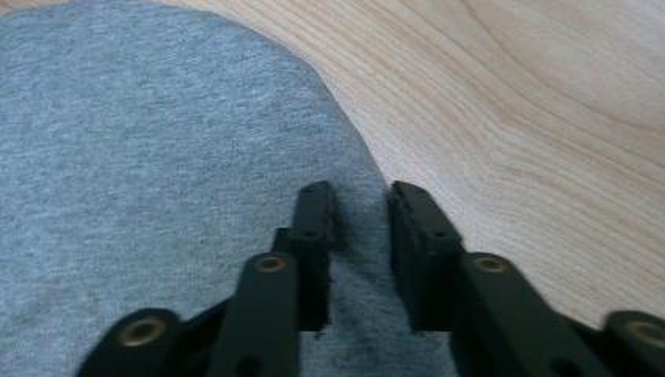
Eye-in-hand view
For the log: distance between the grey hat at (143, 157) and the point at (617, 190)?
15.7 cm
What's the depth to the grey hat at (143, 157)?
11.4 cm
From the camera, how far is the point at (617, 190)?
11.1 cm
depth of the point at (524, 51)
11.7 cm
What distance is the point at (614, 95) from the camera at?
11.4 cm
Quick one: depth of the point at (632, 195)?
11.0 cm
The point at (499, 270) or the point at (35, 77): which one is nearer the camera?
the point at (499, 270)
